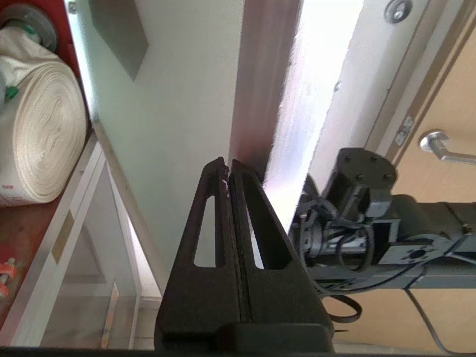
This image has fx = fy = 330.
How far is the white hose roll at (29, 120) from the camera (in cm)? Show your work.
Physical span ≈ 21.6 cm
Opposite edges: (29, 74), (30, 203)
Span in pixels = √((30 − 29)² + (203 − 74)²) = 129 px
Depth = focal length × physical span / span in pixels = 330 × 21.6 / 129 = 55.3 cm
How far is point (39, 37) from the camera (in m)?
0.621
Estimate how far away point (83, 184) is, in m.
0.667
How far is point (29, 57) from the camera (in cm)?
57.5
